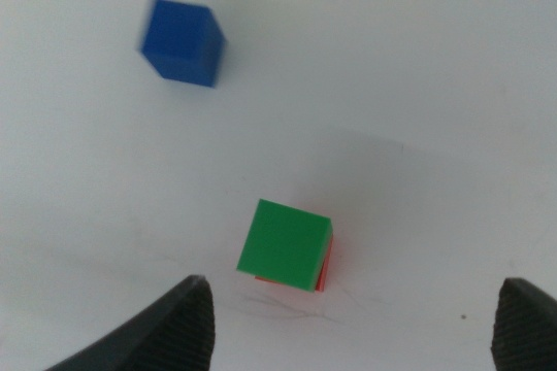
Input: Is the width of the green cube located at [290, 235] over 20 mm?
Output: Yes
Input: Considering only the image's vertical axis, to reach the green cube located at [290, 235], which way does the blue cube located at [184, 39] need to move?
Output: Down
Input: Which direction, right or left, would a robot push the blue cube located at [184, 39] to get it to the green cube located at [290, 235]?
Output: Right
